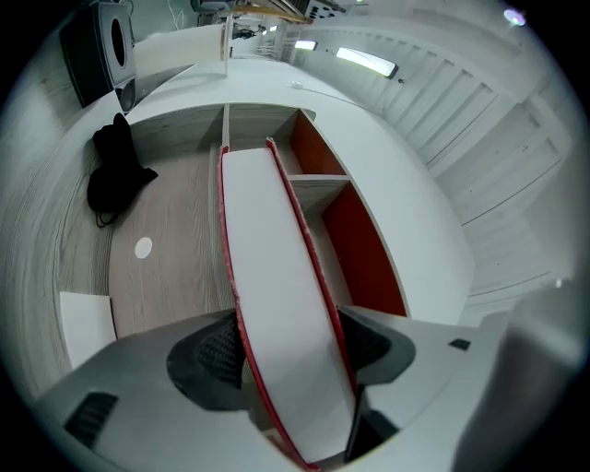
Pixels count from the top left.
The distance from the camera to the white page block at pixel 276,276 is 9.8cm.
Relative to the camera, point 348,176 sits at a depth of 24.3cm.
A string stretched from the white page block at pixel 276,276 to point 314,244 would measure 23.6cm.
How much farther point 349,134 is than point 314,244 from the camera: 38.0cm.
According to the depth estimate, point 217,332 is 6.9cm from the camera.
